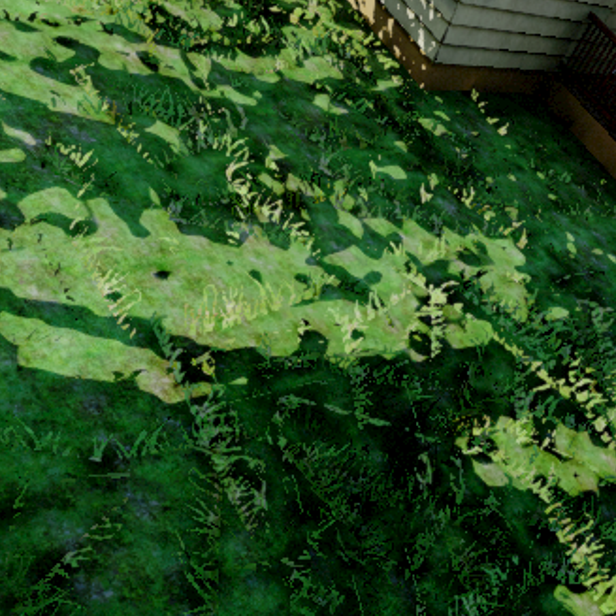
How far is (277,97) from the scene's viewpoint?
7412 millimetres

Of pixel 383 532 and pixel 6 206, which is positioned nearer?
pixel 383 532

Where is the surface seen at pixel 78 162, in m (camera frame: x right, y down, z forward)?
(-1.85, -1.13, 5.78)

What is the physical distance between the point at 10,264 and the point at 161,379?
1356 mm

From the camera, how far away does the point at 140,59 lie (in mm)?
7075

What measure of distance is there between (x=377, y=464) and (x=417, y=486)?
13.7 inches

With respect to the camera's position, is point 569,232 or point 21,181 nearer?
point 21,181

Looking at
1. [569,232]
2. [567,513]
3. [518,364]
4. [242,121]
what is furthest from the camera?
[569,232]

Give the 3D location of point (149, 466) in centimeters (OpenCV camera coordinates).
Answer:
(-101, 105, 404)

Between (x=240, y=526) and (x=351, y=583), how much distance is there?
822 mm

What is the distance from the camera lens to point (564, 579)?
4.11 meters

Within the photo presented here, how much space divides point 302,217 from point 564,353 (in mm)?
2938

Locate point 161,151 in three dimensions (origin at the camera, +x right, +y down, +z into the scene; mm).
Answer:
(-1268, -1348, 6196)

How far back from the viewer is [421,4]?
8392 millimetres

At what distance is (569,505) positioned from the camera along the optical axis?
4617mm

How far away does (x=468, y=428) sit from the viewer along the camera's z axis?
4.91 meters

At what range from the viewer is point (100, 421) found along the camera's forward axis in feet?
13.7

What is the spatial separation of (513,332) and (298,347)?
2260 mm

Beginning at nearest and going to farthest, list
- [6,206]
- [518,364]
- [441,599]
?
[441,599] < [6,206] < [518,364]

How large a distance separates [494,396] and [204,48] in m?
5.08

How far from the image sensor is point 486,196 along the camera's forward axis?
7408 millimetres

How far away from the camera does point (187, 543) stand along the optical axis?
12.3 ft

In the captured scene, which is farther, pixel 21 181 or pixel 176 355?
pixel 21 181
